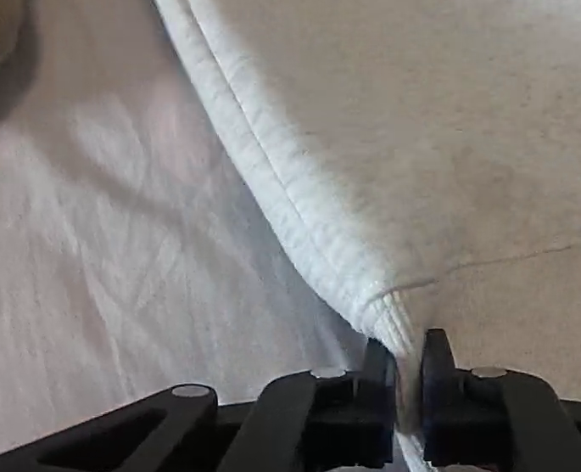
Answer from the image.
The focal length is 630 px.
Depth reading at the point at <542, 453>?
about 2.9 inches
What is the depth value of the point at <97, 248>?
about 9.9 inches
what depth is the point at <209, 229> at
about 10.1 inches
